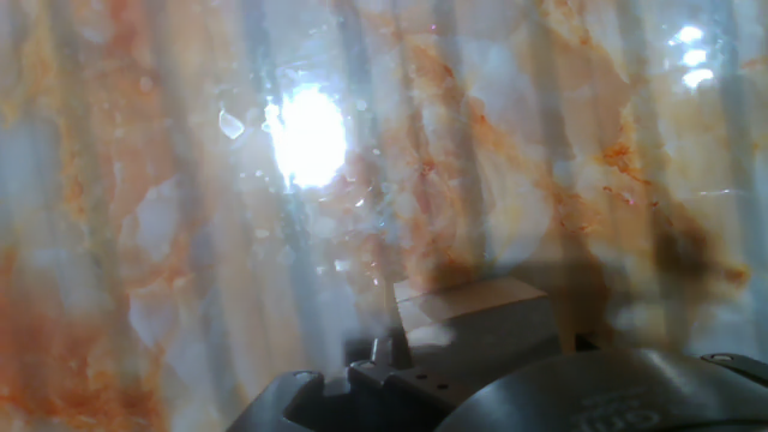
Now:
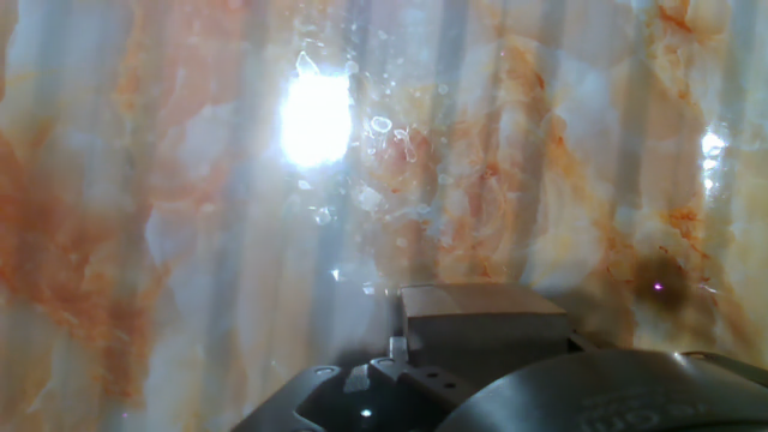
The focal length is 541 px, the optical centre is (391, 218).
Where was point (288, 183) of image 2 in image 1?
[246, 235]
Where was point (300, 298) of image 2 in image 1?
[290, 336]
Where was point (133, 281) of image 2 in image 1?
[134, 368]
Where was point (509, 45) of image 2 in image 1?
[410, 45]
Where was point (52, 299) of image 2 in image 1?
[66, 407]
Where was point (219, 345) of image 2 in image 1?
[230, 402]
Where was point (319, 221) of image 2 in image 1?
[285, 261]
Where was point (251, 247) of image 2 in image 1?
[231, 305]
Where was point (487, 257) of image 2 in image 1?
[449, 246]
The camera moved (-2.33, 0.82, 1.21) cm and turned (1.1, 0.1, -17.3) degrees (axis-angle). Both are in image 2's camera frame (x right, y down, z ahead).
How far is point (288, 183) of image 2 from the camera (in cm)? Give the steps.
Match in image 1: (246, 235)
Lens distortion: small
With the camera's turn undone = (246, 235) rotated by (-1.1, -0.1, 17.3) degrees = (245, 201)
Disparity in x = 245 - 288 = -43 px
Pixels from centre = 245 - 391 = -146 px
Depth = (focal length * move right - pixels from centre * move ahead) / disparity = (541 * (-2.33) - (-146) * 1.21) / (-43) = (-1260.53 - (-176.66)) / (-43) = -1083.87 / (-43) = 25.2 cm
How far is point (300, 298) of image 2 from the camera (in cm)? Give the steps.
Match in image 1: (290, 336)
Lens distortion: small
With the camera's turn undone = (290, 336) rotated by (-1.1, -0.1, 17.3) degrees = (256, 311)
Disparity in x = 256 - 300 = -44 px
Pixels from centre = 256 - 391 = -135 px
Depth = (focal length * move right - pixels from centre * move ahead) / disparity = (541 * (-2.33) - (-135) * 1.21) / (-44) = (-1260.53 - (-163.35)) / (-44) = -1097.18 / (-44) = 24.9 cm
